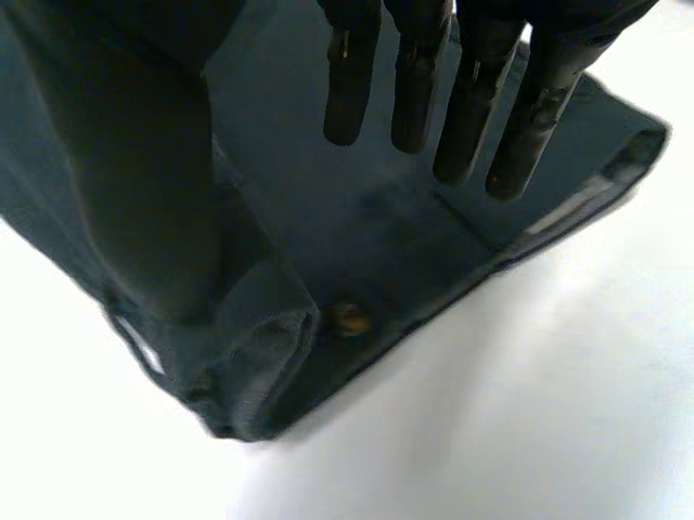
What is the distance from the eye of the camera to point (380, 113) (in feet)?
0.983

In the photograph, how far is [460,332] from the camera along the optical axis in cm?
21.6

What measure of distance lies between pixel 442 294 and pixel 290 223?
0.322ft

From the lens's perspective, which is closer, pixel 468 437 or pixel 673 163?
pixel 468 437

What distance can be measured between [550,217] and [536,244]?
0.080 ft

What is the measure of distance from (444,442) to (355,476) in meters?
0.042

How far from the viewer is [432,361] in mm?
208

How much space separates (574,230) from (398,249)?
0.362 ft

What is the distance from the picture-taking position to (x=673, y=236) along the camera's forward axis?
0.269 metres

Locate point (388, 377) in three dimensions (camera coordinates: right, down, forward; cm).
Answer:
(2.2, 5.8, 20.5)

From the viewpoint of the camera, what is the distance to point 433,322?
219mm

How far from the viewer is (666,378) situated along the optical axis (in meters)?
0.209

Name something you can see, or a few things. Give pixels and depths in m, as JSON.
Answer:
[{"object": "brass button", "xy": [347, 319], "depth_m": 0.216}]

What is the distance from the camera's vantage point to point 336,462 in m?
0.188

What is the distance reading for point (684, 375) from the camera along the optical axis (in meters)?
0.211

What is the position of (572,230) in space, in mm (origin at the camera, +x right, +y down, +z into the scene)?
(139, -16, 259)

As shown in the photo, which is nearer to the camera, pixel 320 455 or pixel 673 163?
pixel 320 455

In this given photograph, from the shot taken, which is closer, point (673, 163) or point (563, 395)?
point (563, 395)
